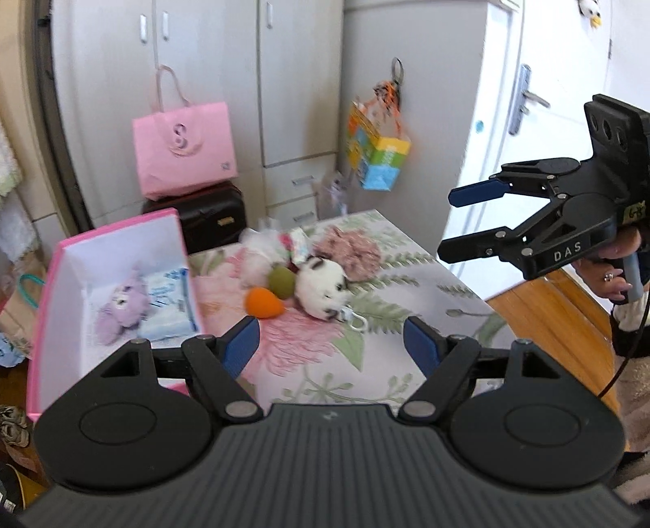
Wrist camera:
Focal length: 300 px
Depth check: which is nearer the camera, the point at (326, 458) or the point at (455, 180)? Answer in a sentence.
It's the point at (326, 458).

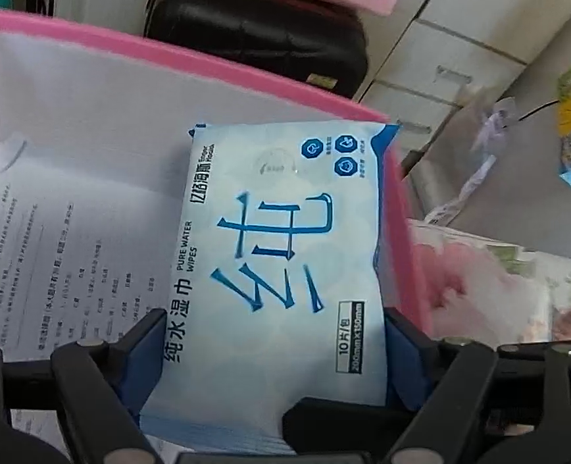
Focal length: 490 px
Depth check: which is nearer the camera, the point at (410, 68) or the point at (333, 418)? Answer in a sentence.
It's the point at (333, 418).

